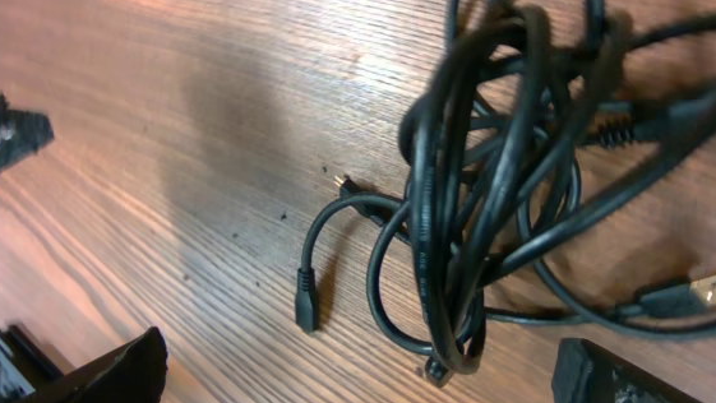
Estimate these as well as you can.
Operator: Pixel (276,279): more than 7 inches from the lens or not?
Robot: yes
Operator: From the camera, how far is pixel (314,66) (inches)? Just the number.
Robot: 9.1
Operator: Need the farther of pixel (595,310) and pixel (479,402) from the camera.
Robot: pixel (479,402)
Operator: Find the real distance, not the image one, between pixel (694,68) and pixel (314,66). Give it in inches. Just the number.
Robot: 6.7
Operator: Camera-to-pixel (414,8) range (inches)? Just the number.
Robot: 7.9
